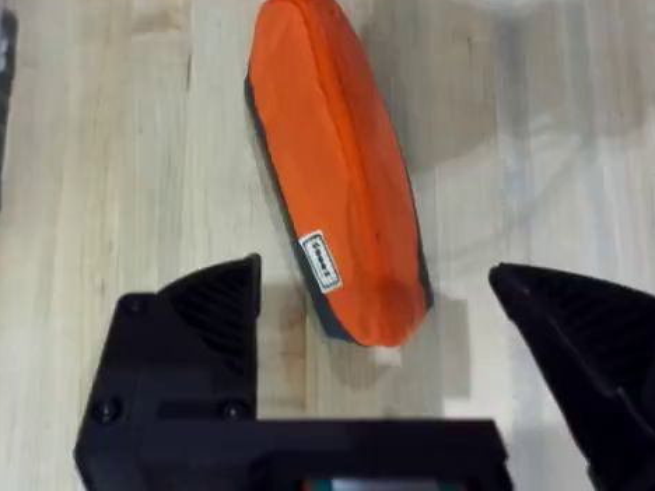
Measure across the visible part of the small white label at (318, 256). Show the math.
Real size ~ 3.3 cm
Edges: (309, 235), (334, 289)
Size in pixels = sqrt((334 - 309)**2 + (289 - 235)**2) = 60 px
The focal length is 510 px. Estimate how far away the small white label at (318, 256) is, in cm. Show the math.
Distance = focal length * real size / size in pixels = 510 * 3.3 / 60 = 28.1 cm
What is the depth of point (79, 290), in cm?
37.0
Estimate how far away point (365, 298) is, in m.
0.272
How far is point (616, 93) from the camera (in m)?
0.374
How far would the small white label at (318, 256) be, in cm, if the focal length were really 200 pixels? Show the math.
Distance = focal length * real size / size in pixels = 200 * 3.3 / 60 = 11.0 cm
